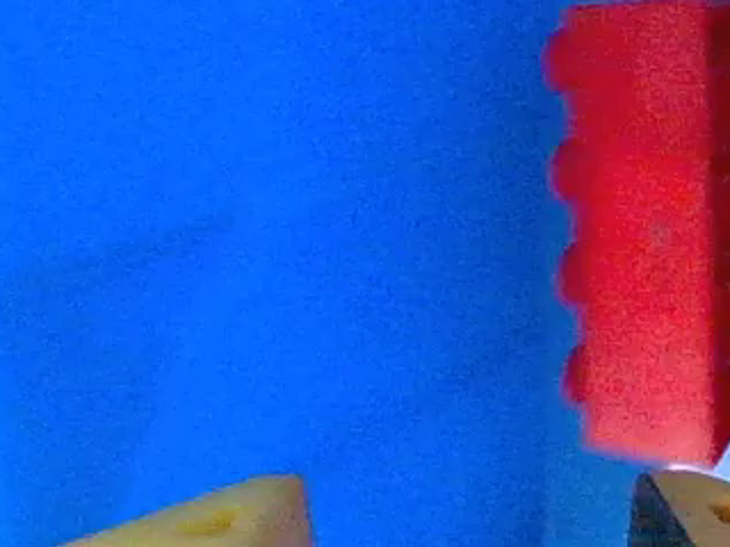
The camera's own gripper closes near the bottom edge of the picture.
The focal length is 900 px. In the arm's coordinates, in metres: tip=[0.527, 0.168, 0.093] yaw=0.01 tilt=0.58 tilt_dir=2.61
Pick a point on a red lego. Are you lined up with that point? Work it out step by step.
Red lego: at (658, 169)
Spot straight below the gripper: (615, 380)
Offset right in the picture ≈ 0.006 m
Offset up in the picture ≈ 0.032 m
Picture right, in the arm's axes = (cos(yaw), sin(yaw)) = (cos(0.01), sin(0.01)) = (1.000, 0.010)
Picture up, in the arm's axes = (-sin(yaw), cos(yaw)) = (-0.010, 1.000)
Move = offset right × picture right + offset up × picture up = 0.006 × (1.000, 0.010) + 0.032 × (-0.010, 1.000) = (0.006, 0.032) m
Goal = tip + move = (0.527, 0.168) + (0.006, 0.032) = (0.533, 0.200) m
Length of the move = √(0.006² + 0.032²) = 0.033 m
Lined up (within 0.02 m)? 0.033 ≥ 0.02, so no
